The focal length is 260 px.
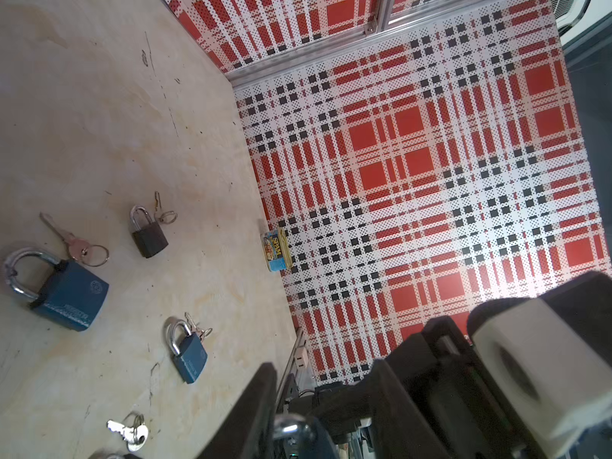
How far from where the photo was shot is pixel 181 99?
1.443 ft

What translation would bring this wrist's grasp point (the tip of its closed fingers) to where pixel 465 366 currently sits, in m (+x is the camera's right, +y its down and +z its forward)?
(0.085, 0.022, 0.047)

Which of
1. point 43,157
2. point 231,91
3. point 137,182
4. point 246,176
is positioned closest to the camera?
point 43,157

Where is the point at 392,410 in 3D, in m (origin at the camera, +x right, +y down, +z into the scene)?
(0.023, 0.045, 0.068)

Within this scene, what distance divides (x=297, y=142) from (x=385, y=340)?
62.8 centimetres

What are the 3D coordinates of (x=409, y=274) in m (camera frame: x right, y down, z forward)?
(0.315, 0.126, 0.765)

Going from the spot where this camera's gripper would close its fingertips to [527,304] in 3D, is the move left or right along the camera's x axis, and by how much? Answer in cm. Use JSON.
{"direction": "right", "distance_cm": 7.4}

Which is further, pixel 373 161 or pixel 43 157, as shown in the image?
pixel 373 161

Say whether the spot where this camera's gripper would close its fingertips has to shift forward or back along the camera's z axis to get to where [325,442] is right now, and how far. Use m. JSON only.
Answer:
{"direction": "forward", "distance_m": 0.030}

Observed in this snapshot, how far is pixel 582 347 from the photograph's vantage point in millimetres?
75

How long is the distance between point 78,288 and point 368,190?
68.7cm

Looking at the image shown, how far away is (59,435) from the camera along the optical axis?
17.9cm

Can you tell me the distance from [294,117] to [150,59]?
1.477 feet

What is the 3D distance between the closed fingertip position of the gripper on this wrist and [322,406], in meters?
0.067

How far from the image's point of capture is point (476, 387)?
0.134 meters

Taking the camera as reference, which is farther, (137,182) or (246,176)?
(246,176)

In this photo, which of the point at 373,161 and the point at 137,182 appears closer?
the point at 137,182

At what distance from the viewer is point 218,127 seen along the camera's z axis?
56.4cm

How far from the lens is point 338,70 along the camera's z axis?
75.8cm

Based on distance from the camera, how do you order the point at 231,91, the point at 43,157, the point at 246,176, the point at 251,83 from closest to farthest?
the point at 43,157, the point at 246,176, the point at 231,91, the point at 251,83

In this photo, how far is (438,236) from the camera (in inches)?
29.37

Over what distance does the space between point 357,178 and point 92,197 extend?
64.2 cm

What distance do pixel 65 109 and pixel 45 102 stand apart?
0.60 inches

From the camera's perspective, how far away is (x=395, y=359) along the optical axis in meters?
0.149

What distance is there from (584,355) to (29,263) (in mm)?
294

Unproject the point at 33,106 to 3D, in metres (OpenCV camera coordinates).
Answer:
(-0.211, -0.089, 0.215)

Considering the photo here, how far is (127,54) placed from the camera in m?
0.337
